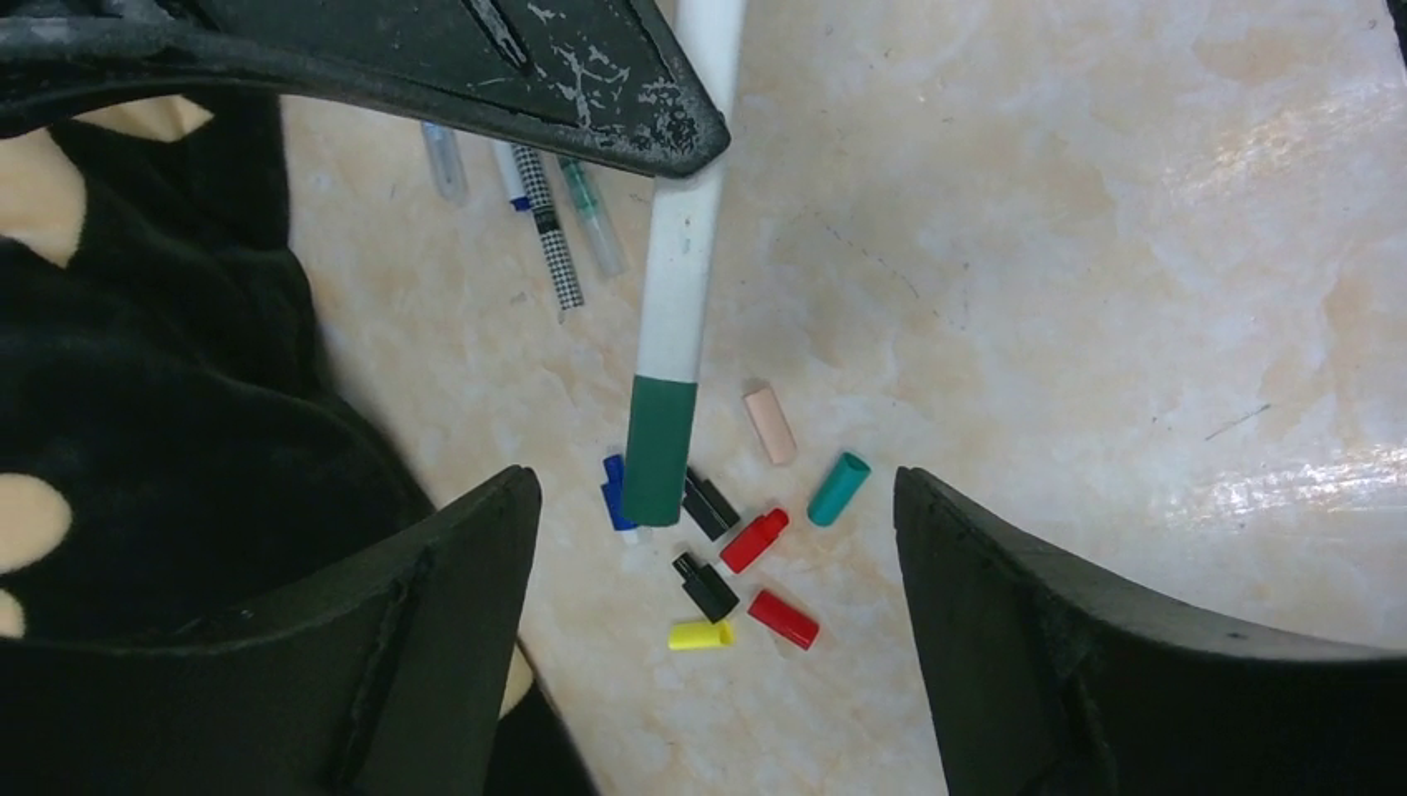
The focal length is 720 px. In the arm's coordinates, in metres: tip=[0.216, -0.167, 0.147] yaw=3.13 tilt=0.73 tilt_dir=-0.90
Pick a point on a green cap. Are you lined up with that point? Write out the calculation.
Green cap: at (659, 446)
Where the gripper would land, going straight down: (900, 348)
Gap right in the picture ≈ -0.008 m
Gap up in the picture ≈ 0.011 m (as if seen from straight overhead; perspective puts the point's pixel below the landing spot)
Picture right, in the arm's axes = (cos(yaw), sin(yaw)) = (cos(3.13), sin(3.13)) = (-1.000, 0.012)
Picture up, in the arm's axes = (-sin(yaw), cos(yaw)) = (-0.012, -1.000)
Move = gap right × picture right + gap up × picture up = -0.008 × (-1.000, 0.012) + 0.011 × (-0.012, -1.000) = (0.008, -0.011) m
Target = tip + move = (0.216, -0.167) + (0.008, -0.011) = (0.224, -0.178) m
Length of the move = √(0.008² + (-0.011)²) = 0.014 m
Lined up (within 0.02 m)? 0.014 < 0.02, so yes
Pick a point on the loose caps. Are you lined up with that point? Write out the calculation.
Loose caps: at (755, 539)
Where the gripper would land, going straight down: (900, 348)
Gap right in the picture ≈ -0.049 m
Gap up in the picture ≈ -0.086 m
Picture right, in the arm's axes = (cos(yaw), sin(yaw)) = (cos(3.13), sin(3.13)) = (-1.000, 0.012)
Picture up, in the arm's axes = (-sin(yaw), cos(yaw)) = (-0.012, -1.000)
Move = gap right × picture right + gap up × picture up = -0.049 × (-1.000, 0.012) + (-0.086) × (-0.012, -1.000) = (0.050, 0.085) m
Target = tip + move = (0.216, -0.167) + (0.050, 0.085) = (0.266, -0.082) m
Length of the move = √(0.050² + 0.085²) = 0.099 m
Lined up (within 0.02 m)? 0.099 ≥ 0.02, so no
